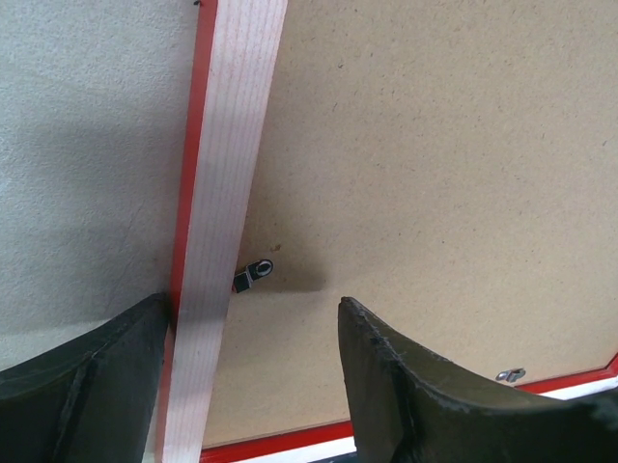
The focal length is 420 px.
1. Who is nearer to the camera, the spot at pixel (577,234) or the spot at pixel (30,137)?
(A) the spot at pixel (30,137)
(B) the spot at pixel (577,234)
(A) the spot at pixel (30,137)
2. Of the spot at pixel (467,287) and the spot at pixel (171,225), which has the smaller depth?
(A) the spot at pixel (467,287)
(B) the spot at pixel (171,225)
(B) the spot at pixel (171,225)
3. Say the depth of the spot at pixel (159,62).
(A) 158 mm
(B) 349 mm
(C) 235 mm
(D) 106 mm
(D) 106 mm
